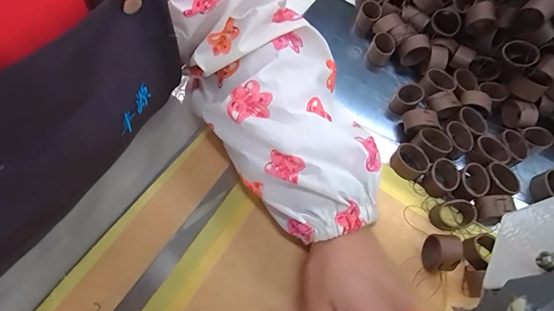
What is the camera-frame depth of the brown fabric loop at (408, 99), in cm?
33.1
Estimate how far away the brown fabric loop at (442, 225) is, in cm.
28.5
